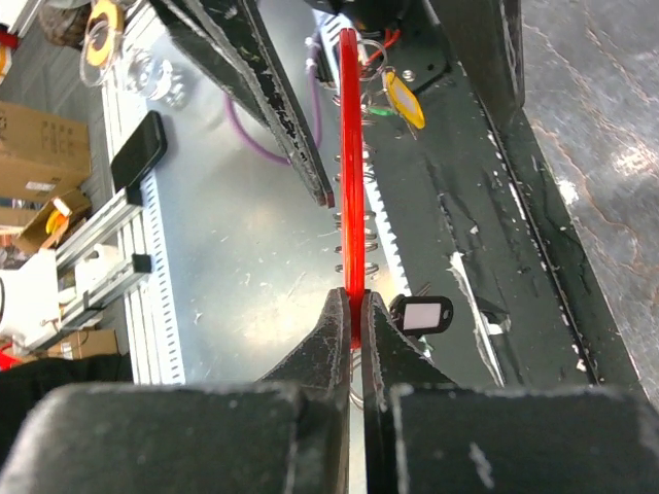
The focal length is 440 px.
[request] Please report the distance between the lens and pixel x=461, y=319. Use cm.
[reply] 35.4 centimeters.
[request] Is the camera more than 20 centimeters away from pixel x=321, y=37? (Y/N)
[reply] Y.
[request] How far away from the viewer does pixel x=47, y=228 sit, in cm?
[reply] 266.7 centimeters.
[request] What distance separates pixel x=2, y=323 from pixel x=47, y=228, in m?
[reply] 2.202 meters.
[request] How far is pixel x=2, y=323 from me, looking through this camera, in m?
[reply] 0.762 meters.
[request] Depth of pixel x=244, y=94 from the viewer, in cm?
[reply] 13.7 centimeters.
